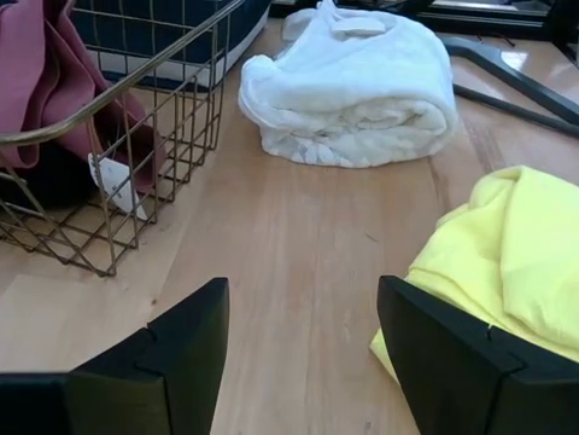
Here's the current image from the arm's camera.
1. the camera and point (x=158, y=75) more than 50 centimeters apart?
No
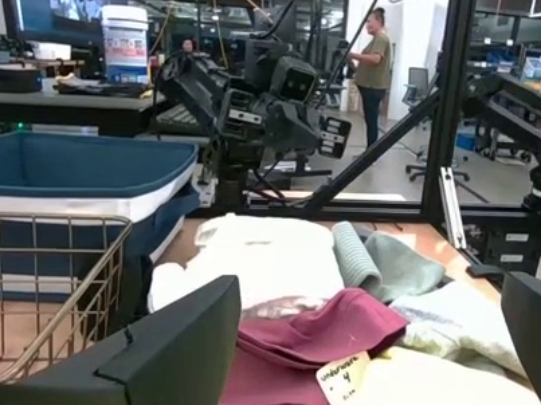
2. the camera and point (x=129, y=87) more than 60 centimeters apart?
Yes
